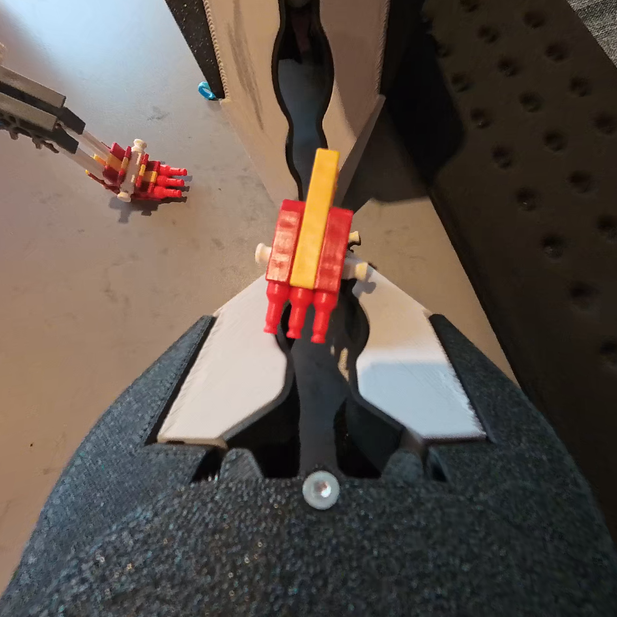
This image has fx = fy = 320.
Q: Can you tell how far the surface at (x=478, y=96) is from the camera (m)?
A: It's roughly 0.134 m from the lens.
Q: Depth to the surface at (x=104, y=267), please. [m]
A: Roughly 0.175 m from the viewpoint.
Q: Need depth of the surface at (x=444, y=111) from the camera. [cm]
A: Approximately 13.6 cm.
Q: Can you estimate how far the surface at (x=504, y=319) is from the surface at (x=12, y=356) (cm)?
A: roughly 23.7 cm
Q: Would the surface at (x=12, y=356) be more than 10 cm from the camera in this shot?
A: Yes
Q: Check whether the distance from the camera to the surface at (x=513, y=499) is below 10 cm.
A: Yes
